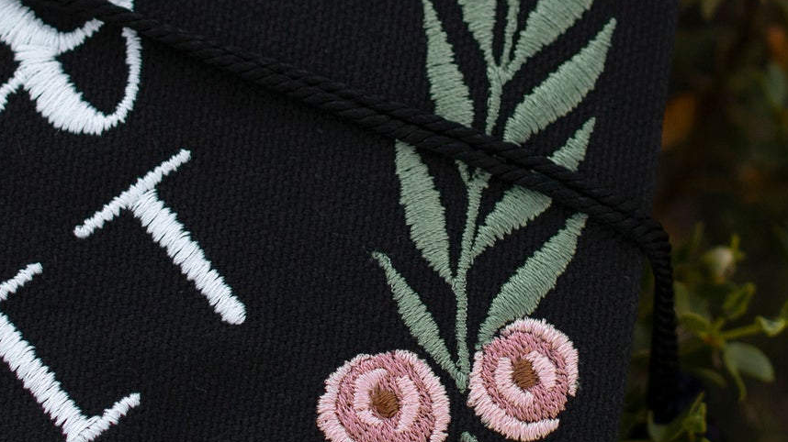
The depth of the pink embroidered rosette at [385, 408] is twenty-three centimetres.
Measured from the camera, the spot at [393, 216] is twenty-three centimetres away.
The depth of the black cord at [289, 86] is twenty-two centimetres.
The image puts the spot at [36, 286] at a depth of twenty-two centimetres.
